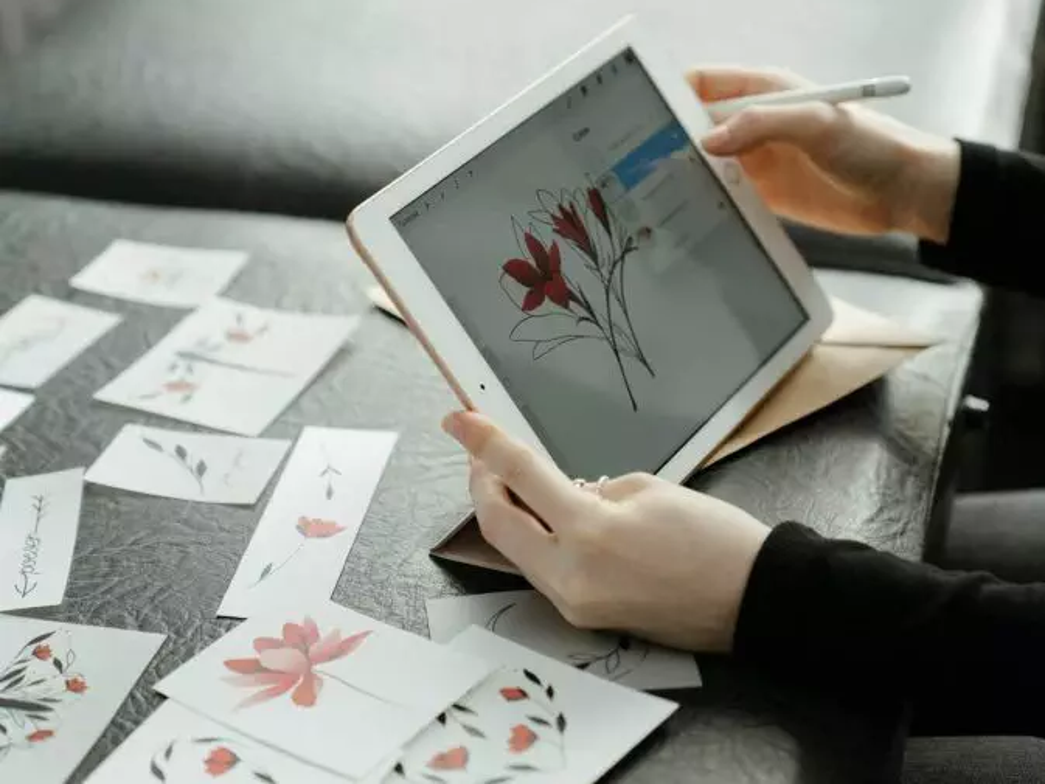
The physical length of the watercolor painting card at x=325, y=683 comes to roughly 12.3 cm.
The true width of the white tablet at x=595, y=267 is 17.6 cm.
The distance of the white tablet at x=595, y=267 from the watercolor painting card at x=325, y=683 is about 22.6 cm.
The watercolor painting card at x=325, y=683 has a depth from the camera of 81.4 cm.
